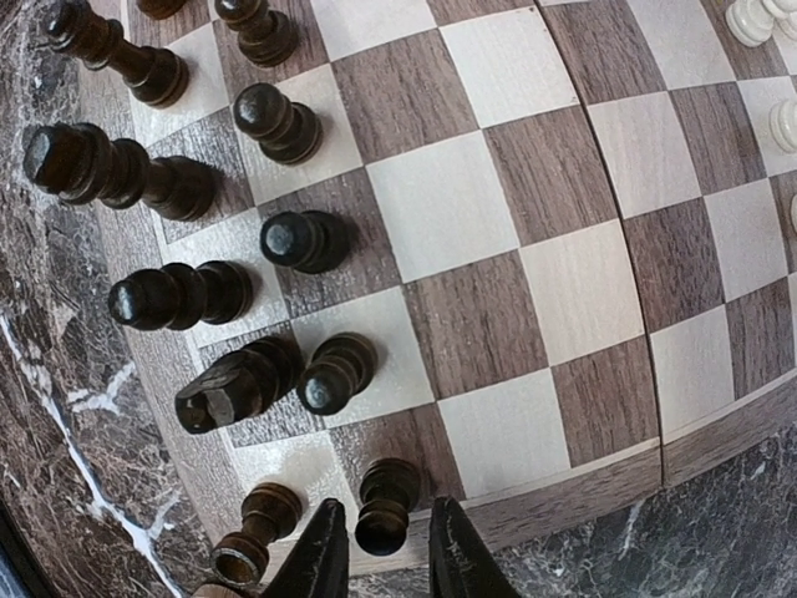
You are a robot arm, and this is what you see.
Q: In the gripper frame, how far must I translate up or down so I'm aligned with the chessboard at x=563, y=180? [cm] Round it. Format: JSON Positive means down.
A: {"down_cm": -7}
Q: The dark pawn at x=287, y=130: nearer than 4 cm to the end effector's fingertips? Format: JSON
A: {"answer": false}
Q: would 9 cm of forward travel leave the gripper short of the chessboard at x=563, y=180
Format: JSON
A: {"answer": false}
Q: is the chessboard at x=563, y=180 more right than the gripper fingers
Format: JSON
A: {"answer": true}
